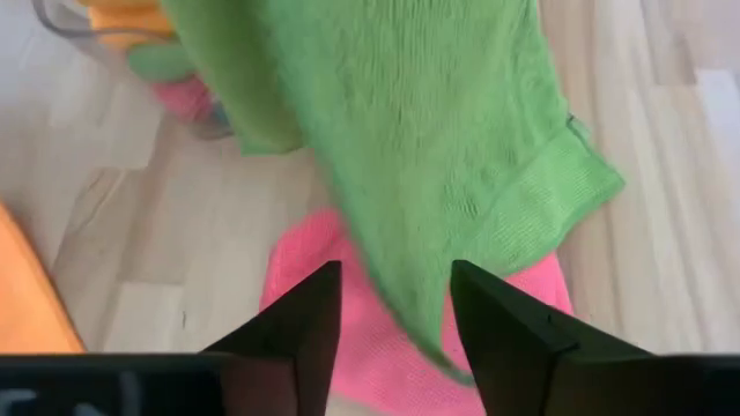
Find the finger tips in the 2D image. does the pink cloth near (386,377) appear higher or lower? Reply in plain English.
The pink cloth near (386,377) is lower in the 2D image.
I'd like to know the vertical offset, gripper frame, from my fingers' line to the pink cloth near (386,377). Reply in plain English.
Nudge it 96 mm down.
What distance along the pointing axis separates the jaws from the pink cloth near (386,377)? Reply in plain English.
That'd be 57 mm.
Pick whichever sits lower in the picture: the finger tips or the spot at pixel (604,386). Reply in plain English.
In the picture, the spot at pixel (604,386) appears lower than the finger tips.
